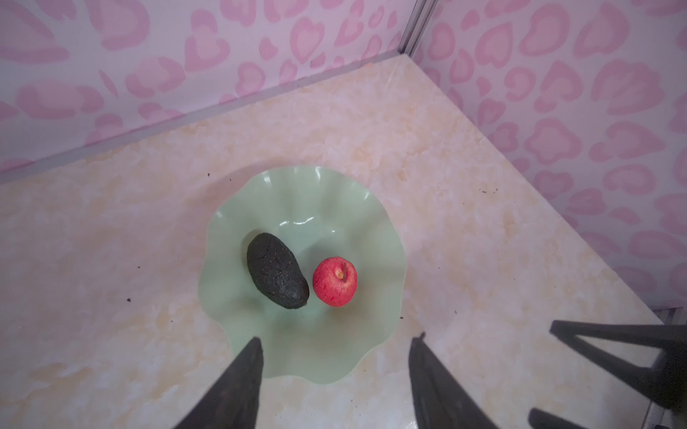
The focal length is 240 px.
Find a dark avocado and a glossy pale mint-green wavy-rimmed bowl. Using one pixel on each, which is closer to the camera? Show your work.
Dark avocado: pixel (277, 277), depth ≈ 26.2 cm
Glossy pale mint-green wavy-rimmed bowl: pixel (306, 204), depth ≈ 33.0 cm
Comparison: 26.2 < 33.0
Closer to the camera: dark avocado
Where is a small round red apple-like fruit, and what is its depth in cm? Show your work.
Location: (335, 277)
Edges: (324, 301), (346, 260)
Apparent size = √((346 - 324)² + (301 - 260)²) = 47 px
True size ≈ 5.0 cm
Distance from the camera = focal length × true size / apparent size = 240 × 5.0 / 47 = 25.5 cm
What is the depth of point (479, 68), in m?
0.521
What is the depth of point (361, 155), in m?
0.423
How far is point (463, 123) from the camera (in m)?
0.516
